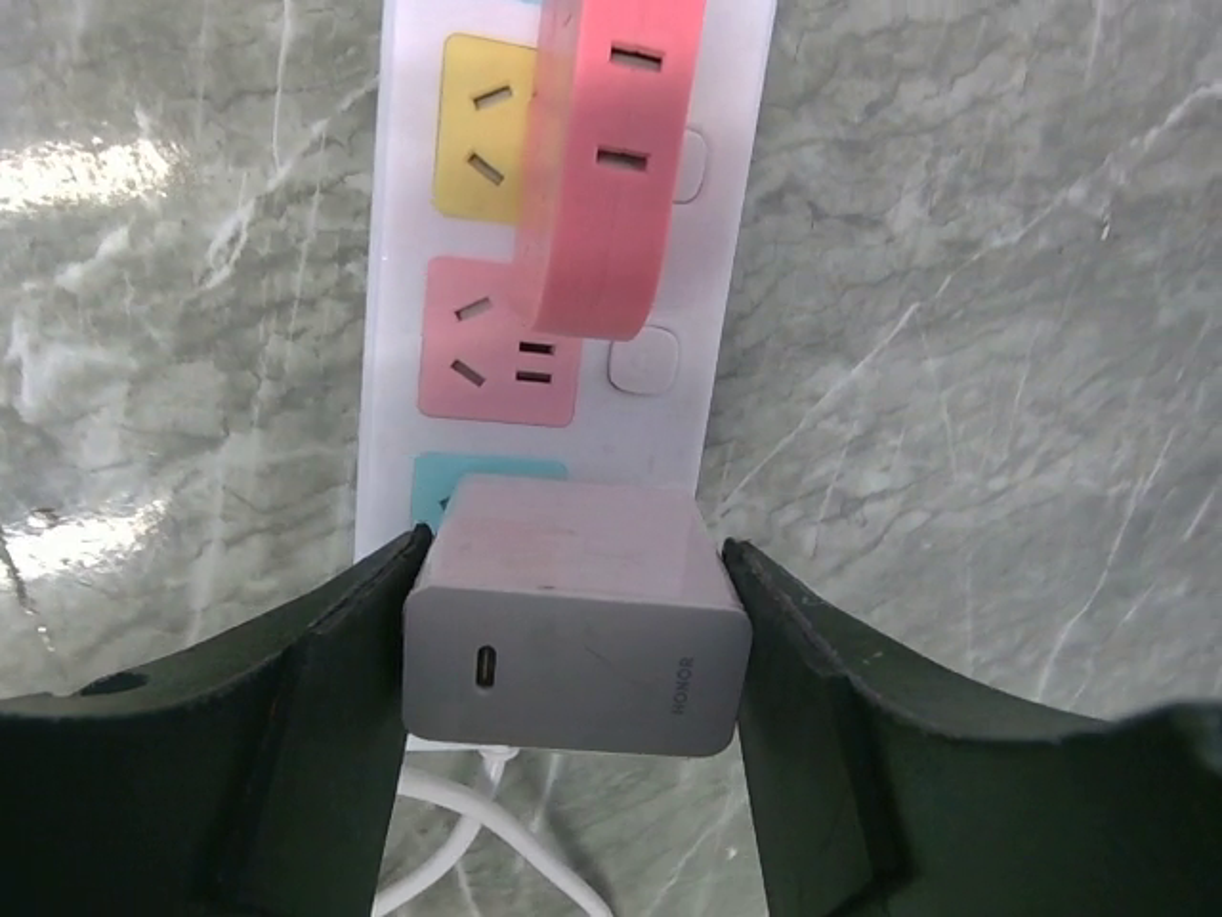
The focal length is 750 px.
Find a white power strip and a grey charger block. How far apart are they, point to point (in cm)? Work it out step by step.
White power strip: at (625, 438), depth ≈ 17.7 cm
Grey charger block: at (575, 619), depth ≈ 11.4 cm
Offset across the image ≈ 3.1 cm
Depth offset = 17.7 − 11.4 = 6.3 cm
Straight-line distance = √(offset across the image² + depth offset²) = √(3.1² + 6.3²) = 7.0 cm
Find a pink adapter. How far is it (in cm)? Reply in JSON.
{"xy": [617, 58], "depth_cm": 11.0}
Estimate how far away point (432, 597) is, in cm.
11.2
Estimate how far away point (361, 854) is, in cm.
10.8
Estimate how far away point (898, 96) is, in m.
0.21
